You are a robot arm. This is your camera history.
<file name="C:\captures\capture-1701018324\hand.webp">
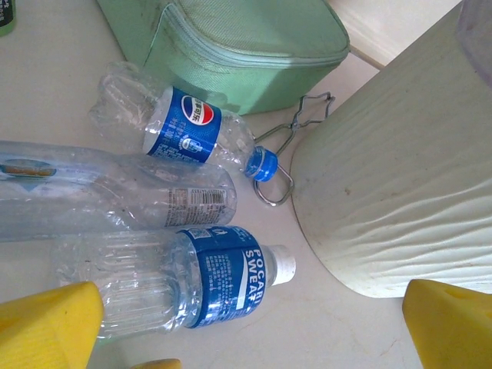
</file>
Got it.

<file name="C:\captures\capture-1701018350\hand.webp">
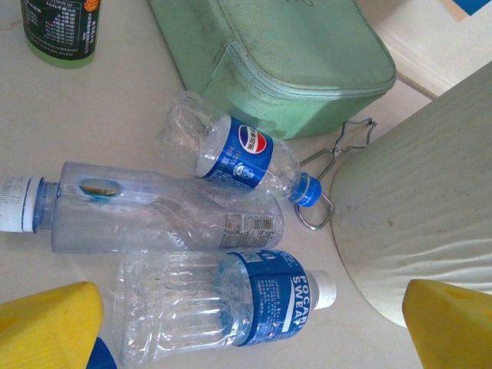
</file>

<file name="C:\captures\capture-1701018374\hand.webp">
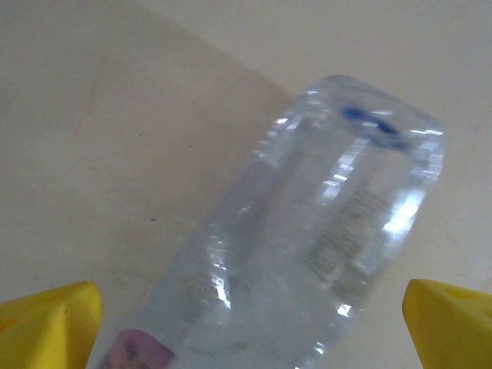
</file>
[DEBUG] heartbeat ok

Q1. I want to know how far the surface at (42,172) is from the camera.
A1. 116 mm

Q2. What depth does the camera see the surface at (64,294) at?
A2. 81 mm

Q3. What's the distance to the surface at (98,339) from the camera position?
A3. 124 mm

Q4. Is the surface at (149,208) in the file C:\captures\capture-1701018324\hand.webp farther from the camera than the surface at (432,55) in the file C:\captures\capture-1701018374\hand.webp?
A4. Yes

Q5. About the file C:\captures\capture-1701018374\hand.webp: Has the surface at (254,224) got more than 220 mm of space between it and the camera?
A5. No

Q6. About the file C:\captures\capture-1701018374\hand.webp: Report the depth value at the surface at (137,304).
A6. 124 mm

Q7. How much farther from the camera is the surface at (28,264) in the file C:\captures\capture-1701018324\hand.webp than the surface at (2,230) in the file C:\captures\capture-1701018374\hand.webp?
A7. 63 mm

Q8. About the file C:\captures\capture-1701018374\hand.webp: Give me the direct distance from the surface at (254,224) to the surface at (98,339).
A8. 81 mm

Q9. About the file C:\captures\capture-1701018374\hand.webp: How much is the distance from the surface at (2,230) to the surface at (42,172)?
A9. 28 mm

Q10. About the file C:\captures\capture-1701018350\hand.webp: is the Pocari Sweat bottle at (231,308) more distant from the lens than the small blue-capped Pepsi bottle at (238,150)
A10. No

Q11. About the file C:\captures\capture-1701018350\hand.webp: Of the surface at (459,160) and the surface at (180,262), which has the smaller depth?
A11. The surface at (180,262)

